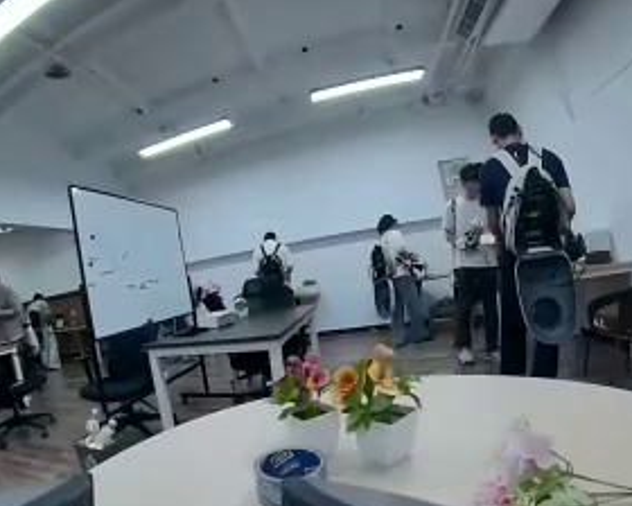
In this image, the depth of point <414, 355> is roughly 3.81 m.
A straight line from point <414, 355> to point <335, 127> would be 3.46 m long.
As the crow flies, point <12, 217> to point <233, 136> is 3.42 m.
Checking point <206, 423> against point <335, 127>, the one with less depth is point <206, 423>.
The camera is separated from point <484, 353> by 3.52 m.
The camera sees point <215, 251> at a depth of 5.36 m.
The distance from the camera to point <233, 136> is 5.20 m.
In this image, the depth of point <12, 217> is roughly 2.90 m.
